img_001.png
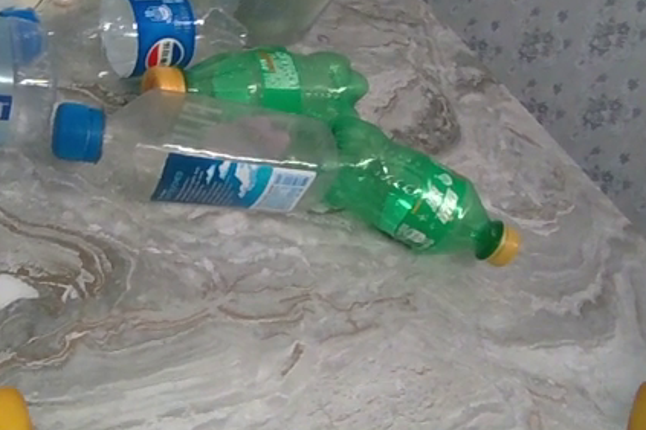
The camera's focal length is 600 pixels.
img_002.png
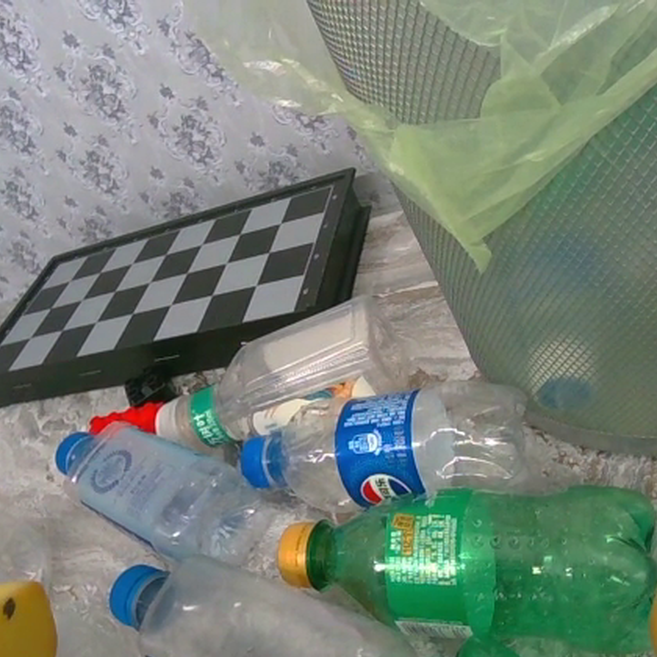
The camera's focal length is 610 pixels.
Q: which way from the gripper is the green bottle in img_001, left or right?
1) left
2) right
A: 2) right
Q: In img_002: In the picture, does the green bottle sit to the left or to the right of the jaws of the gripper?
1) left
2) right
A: 2) right
